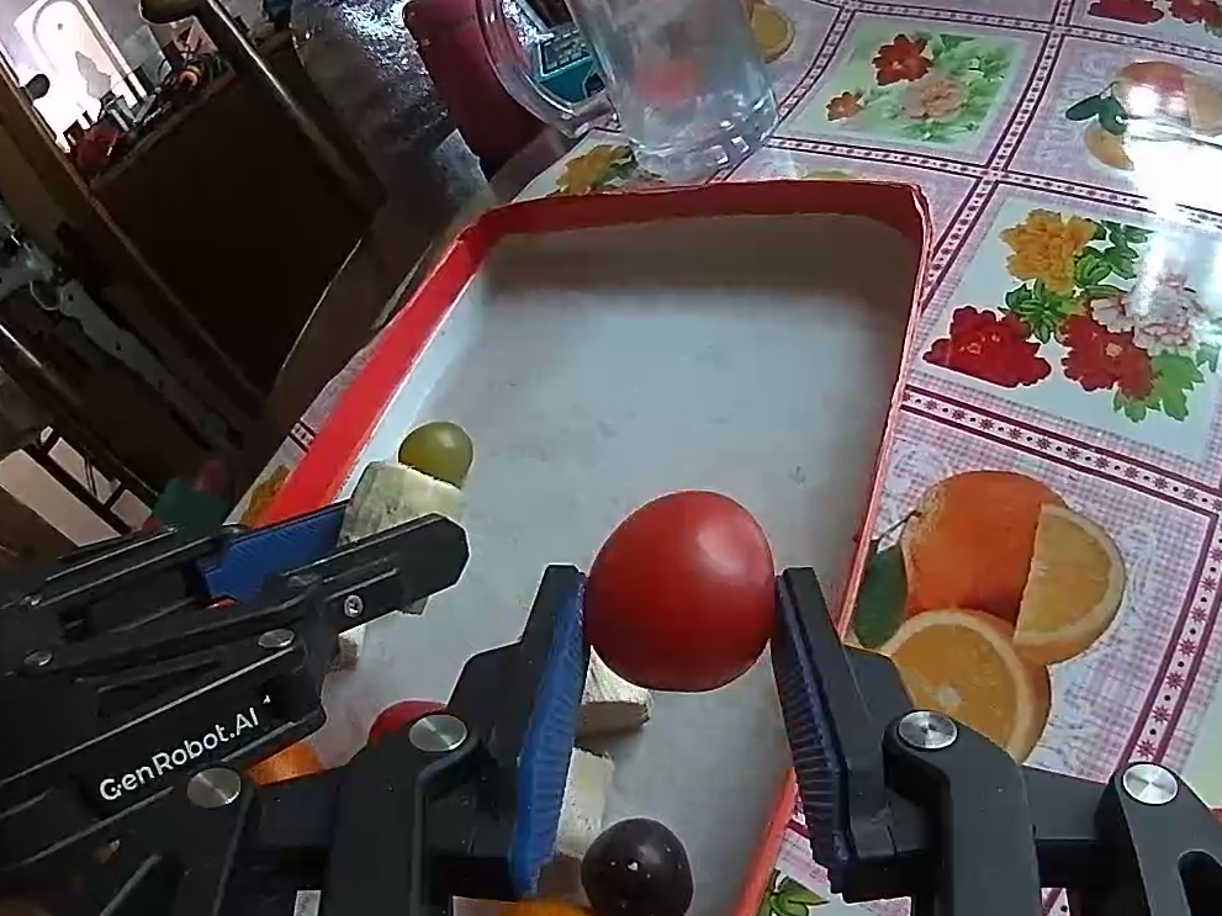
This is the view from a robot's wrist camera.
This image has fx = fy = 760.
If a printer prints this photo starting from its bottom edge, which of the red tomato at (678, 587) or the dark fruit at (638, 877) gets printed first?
the dark fruit
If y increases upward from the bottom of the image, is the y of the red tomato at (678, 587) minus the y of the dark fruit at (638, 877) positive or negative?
positive
